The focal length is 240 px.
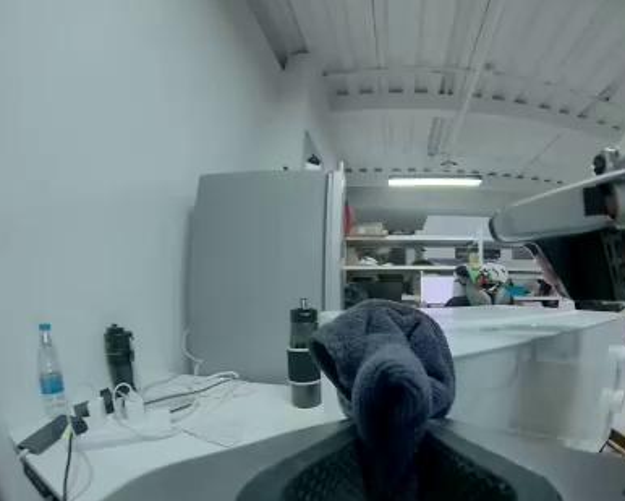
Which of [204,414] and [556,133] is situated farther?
[556,133]

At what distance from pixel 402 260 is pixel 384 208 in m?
0.89

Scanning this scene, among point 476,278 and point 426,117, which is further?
point 426,117

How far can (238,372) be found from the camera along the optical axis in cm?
82.0

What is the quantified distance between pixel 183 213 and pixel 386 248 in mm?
3482

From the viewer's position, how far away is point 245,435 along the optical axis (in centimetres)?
44.2

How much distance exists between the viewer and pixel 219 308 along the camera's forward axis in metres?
0.87

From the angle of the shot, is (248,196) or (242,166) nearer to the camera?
(248,196)

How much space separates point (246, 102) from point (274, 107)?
0.37 meters

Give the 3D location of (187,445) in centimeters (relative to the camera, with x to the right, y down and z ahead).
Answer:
(-28.3, 36.5, 40.4)

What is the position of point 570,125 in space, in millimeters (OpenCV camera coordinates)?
(2349, -1436, 1499)

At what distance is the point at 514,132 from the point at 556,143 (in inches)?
24.06

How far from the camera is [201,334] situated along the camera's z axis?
0.87m

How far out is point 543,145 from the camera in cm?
208.8

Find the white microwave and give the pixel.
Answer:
[551, 363]

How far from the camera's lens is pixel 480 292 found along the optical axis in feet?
3.99

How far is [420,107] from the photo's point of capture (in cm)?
201.1

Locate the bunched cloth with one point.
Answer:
(391, 381)

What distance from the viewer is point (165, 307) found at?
906mm
